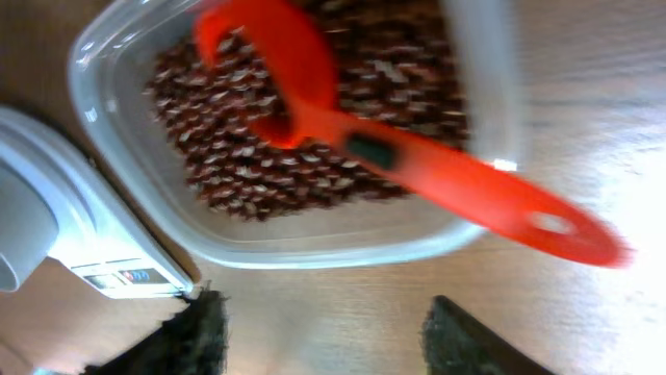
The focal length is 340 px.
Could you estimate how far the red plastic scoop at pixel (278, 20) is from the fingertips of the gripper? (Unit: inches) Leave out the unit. 3.9
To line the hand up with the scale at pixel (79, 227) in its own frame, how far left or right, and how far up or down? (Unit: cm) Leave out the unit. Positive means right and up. -21.1, -7.6
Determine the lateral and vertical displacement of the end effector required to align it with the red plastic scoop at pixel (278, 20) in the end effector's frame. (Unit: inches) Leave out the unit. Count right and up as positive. -0.7, 3.0
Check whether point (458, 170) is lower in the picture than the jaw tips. no
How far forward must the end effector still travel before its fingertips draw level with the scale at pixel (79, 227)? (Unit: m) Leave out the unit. 0.167
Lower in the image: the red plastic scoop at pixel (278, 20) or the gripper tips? the gripper tips
